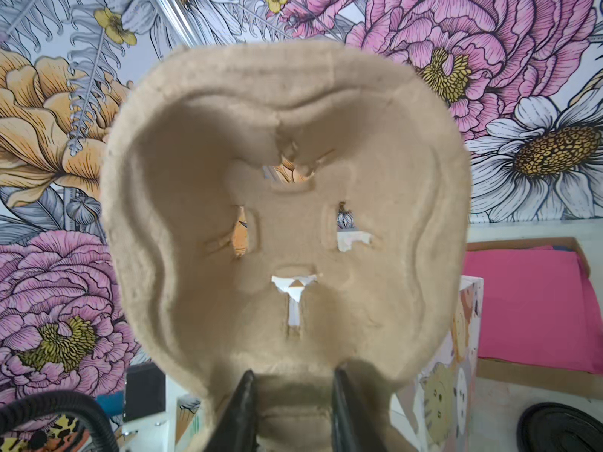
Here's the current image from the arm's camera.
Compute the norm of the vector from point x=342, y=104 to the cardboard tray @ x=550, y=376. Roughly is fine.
Roughly 434 mm

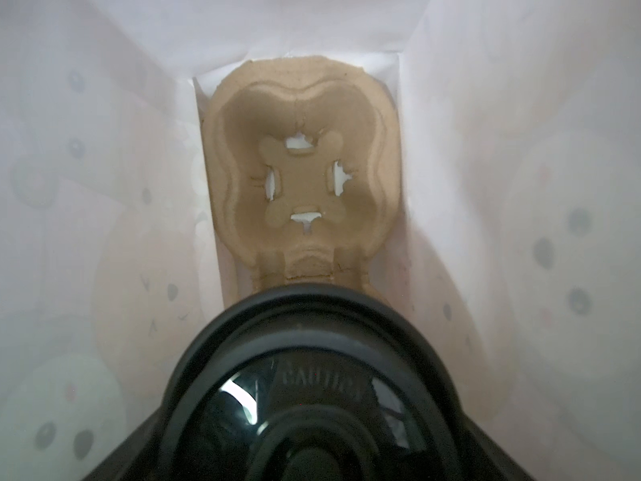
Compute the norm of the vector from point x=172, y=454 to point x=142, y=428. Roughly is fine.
Roughly 13 mm

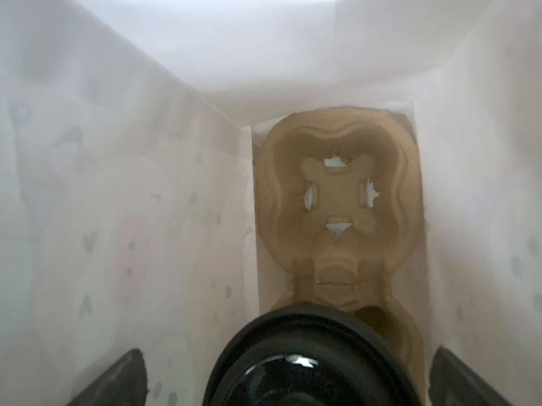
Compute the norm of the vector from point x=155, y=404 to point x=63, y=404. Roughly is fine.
Roughly 36 mm

